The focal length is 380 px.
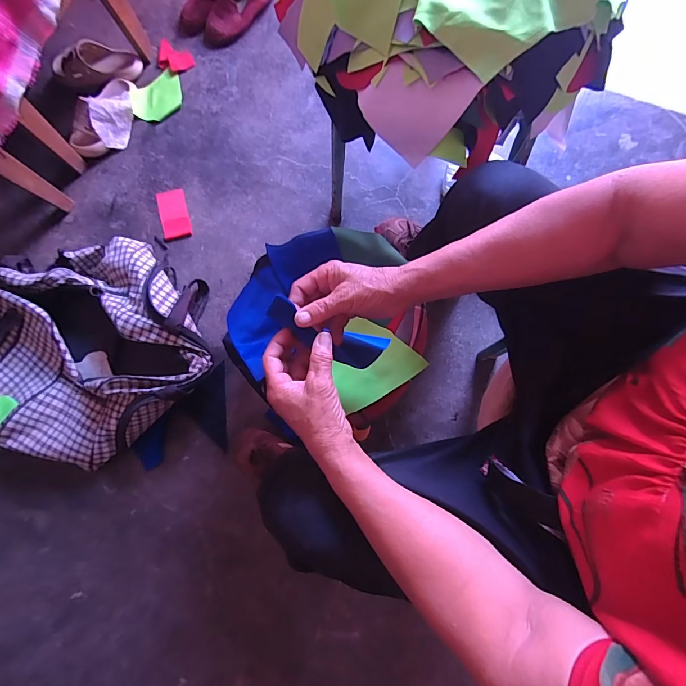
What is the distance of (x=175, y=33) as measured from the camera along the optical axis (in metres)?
1.04

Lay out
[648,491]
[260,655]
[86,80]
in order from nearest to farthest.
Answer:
[648,491] → [260,655] → [86,80]

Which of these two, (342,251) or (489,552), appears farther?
(342,251)

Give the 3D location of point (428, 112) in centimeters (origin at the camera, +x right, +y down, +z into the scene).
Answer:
(9.5, -25.9, 43.0)

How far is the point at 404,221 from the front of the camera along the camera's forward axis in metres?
0.84

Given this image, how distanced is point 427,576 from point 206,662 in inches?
25.80

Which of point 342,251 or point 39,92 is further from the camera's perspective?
point 39,92

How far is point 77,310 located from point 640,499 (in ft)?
3.13

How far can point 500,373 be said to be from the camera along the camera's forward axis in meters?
0.51

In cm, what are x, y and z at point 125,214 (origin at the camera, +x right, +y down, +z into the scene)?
(-51.9, -30.7, 91.7)

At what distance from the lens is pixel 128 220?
91.2cm

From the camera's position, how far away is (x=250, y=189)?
36.27 inches

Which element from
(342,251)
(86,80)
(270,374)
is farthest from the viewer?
(86,80)

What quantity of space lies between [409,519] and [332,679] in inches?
23.12

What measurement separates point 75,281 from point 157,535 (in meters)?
0.54

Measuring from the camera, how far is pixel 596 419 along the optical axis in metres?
0.33

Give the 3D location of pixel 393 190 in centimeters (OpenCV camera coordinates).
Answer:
(11.9, -35.6, 89.8)

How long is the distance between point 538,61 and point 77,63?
3.539ft

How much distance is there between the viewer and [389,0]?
0.41 m

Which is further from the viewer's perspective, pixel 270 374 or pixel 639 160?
pixel 639 160

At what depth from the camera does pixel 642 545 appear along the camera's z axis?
0.24 metres

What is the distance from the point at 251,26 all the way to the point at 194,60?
0.576ft

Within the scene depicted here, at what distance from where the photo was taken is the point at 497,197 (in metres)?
0.42
